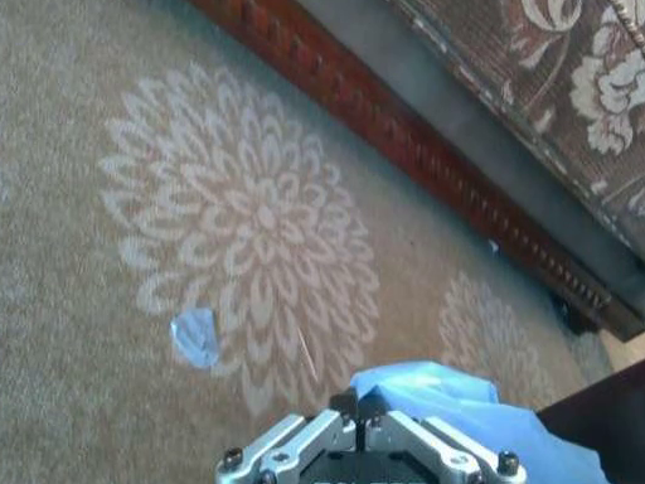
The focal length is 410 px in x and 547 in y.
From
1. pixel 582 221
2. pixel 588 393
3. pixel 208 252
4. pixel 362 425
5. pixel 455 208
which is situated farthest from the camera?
pixel 582 221

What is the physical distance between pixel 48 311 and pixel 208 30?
0.454m

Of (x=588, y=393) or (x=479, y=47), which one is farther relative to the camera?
(x=588, y=393)

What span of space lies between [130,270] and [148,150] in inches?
5.36

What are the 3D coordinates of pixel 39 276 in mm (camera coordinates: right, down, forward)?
(-268, 25, 396)

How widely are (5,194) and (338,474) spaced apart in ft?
1.406

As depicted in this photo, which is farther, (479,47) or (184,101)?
(184,101)

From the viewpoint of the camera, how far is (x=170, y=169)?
54.2cm

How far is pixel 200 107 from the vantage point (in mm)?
623

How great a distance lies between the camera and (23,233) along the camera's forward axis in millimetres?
403

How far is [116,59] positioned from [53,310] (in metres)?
0.286

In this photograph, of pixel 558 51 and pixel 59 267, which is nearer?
pixel 59 267

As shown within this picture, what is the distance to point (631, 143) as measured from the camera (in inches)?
26.34

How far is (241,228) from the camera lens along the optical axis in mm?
574

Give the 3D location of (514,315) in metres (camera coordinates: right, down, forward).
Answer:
(0.489, 0.141, 1.015)

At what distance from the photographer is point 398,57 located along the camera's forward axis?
0.645m

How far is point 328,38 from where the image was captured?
62.3cm

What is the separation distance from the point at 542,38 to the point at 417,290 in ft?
1.251

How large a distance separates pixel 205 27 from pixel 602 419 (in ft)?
2.564

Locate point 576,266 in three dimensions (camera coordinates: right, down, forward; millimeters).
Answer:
(637, 46, 1000)

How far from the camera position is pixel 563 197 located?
847 millimetres

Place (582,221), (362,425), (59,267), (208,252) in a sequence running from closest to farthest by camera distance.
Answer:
(362,425), (59,267), (208,252), (582,221)

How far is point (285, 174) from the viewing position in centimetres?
68.0
